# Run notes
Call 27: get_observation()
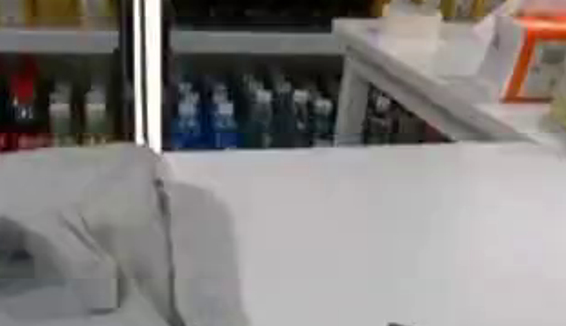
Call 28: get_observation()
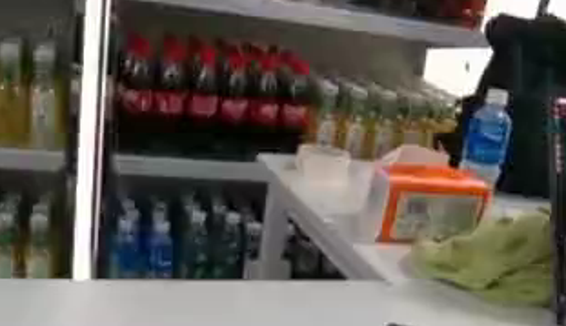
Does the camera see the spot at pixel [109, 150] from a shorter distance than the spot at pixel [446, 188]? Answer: No
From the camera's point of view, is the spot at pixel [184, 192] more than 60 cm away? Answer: Yes
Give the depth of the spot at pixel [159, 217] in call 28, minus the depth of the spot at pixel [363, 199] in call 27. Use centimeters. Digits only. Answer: 95.5
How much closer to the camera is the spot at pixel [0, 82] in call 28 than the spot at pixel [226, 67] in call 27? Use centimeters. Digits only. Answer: 25.2
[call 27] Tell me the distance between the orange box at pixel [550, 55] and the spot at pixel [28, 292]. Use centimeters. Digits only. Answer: 62.5
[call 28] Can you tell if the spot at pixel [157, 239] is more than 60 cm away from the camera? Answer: Yes
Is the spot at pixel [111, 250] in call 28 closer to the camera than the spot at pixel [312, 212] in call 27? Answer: No
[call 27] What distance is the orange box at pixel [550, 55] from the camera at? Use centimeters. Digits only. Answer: 70.7
